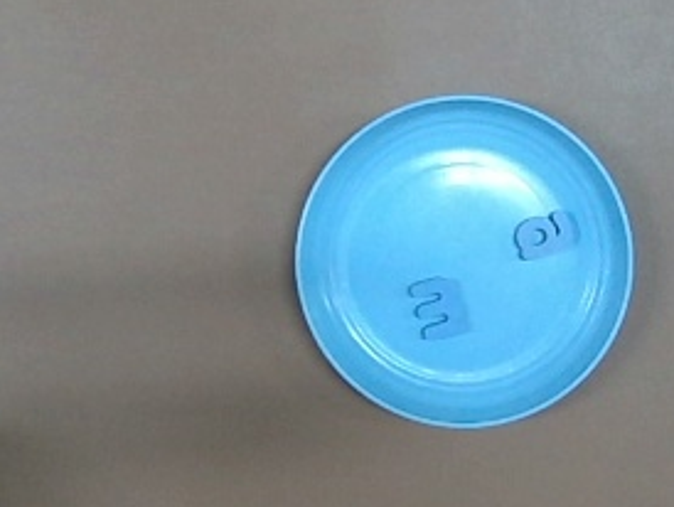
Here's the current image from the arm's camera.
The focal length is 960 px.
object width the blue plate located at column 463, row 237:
7.8 in
